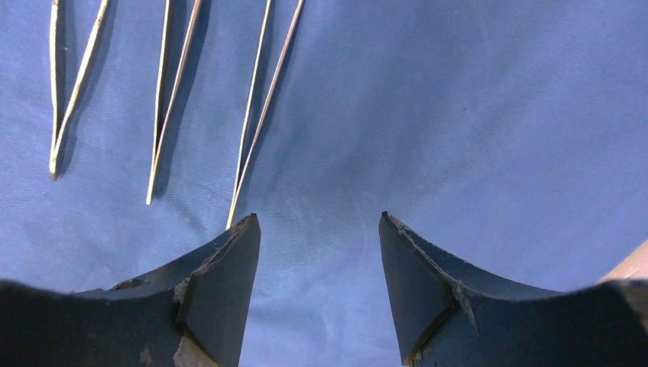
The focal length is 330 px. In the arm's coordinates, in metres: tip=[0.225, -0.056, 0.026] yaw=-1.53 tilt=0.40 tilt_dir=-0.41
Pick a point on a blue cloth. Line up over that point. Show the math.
Blue cloth: at (460, 110)
Spot straight below the gripper: (312, 200)
Offset right in the image ≈ 0.070 m
Offset up in the image ≈ 0.043 m
Image right, in the arm's axes = (cos(yaw), sin(yaw)) = (cos(-1.53), sin(-1.53)) = (0.041, -0.999)
Image up, in the arm's axes = (-sin(yaw), cos(yaw)) = (0.999, 0.041)
Move = offset right · image right + offset up · image up = 0.070 · (0.041, -0.999) + 0.043 · (0.999, 0.041) = (0.046, -0.068) m
Goal = tip + move = (0.225, -0.056) + (0.046, -0.068) = (0.271, -0.124) m
Distance to move = √(0.046² + (-0.068)²) = 0.082 m
Already lined up (within 0.02 m)? 0.082 ≥ 0.02, so no
